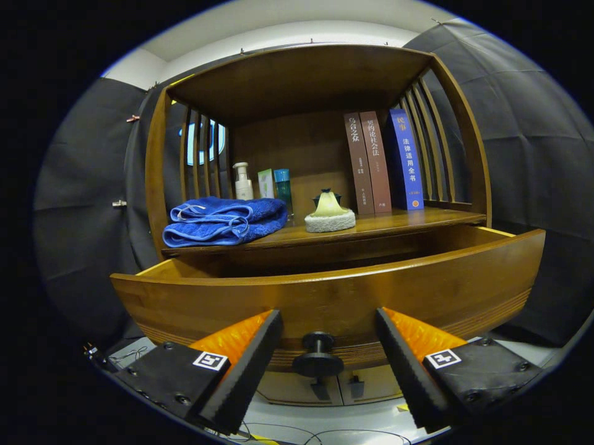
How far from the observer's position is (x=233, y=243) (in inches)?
9.94

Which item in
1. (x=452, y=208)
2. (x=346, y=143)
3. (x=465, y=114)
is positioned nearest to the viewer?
(x=465, y=114)

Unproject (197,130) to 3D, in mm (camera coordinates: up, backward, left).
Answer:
(248, -394, 246)

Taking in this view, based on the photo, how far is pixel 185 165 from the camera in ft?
1.18

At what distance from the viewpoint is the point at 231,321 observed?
0.14 m

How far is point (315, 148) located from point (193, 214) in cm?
40.4

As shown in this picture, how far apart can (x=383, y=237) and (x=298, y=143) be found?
44.2cm

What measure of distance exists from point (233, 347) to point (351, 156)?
41.5 cm

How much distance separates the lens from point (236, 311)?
14.2 cm

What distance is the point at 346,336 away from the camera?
13.1 cm

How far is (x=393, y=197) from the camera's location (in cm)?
45.4

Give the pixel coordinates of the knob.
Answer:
[318,358]

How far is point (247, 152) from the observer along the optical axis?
0.58 m

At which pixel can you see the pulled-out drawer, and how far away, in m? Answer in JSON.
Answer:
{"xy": [330, 297], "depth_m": 0.130}

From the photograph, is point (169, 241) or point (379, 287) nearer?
point (379, 287)

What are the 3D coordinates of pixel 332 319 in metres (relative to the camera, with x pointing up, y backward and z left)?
(-0.082, -0.131, -0.024)

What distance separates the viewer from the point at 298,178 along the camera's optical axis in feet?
1.87

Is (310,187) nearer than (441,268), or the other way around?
(441,268)

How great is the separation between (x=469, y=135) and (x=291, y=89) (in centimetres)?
39.4
